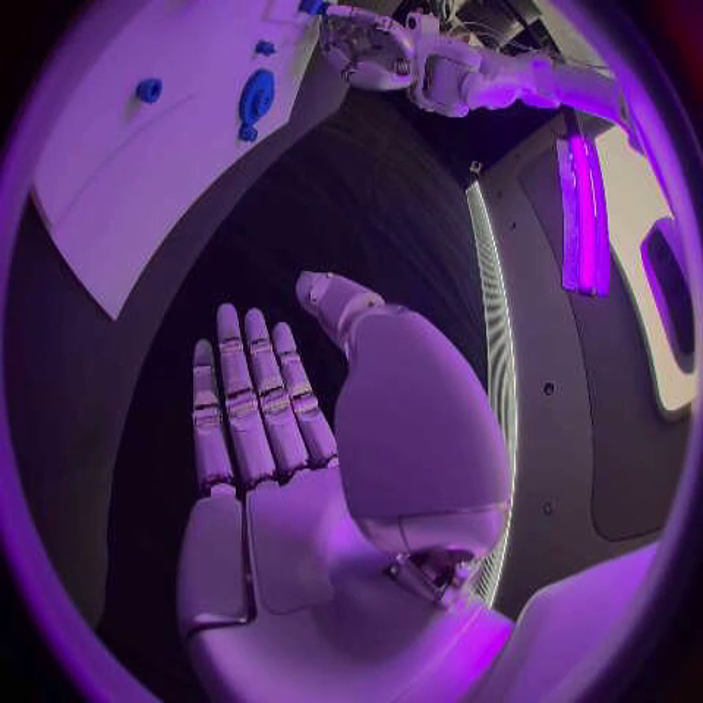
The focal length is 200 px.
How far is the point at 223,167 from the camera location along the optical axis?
0.628ft

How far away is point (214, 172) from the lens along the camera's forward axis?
0.179 m

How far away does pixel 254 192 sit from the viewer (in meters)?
0.322

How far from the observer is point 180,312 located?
22.6 centimetres

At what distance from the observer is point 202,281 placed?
251 mm

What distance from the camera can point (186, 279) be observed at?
0.235 meters

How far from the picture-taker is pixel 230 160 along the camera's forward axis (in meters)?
0.197
